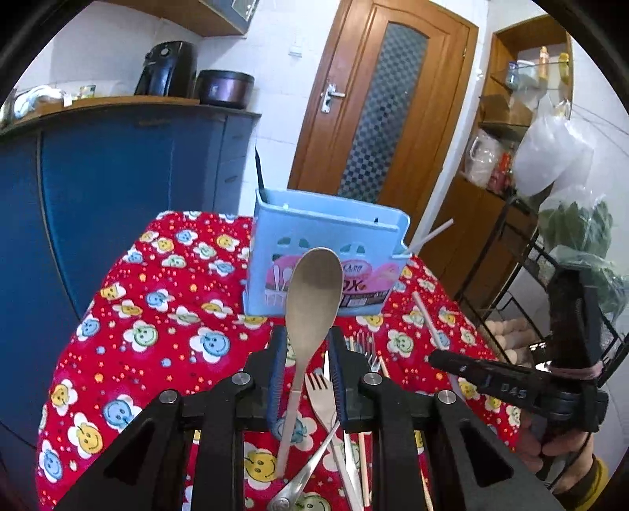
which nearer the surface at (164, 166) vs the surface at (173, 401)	surface at (173, 401)
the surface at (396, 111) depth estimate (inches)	43.7
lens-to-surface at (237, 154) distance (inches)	46.5
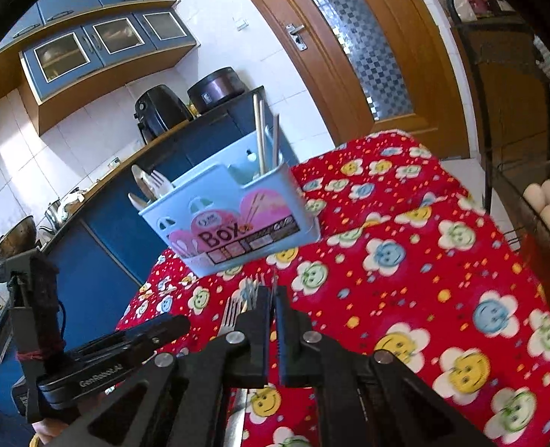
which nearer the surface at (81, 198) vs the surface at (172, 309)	surface at (172, 309)
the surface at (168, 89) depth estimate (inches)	37.7
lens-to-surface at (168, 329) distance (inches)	6.4
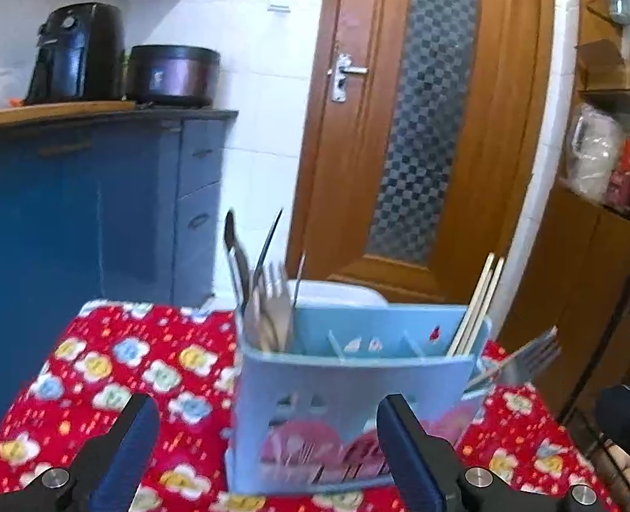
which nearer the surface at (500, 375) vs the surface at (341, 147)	surface at (500, 375)
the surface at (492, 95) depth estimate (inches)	48.5
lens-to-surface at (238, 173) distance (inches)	57.1
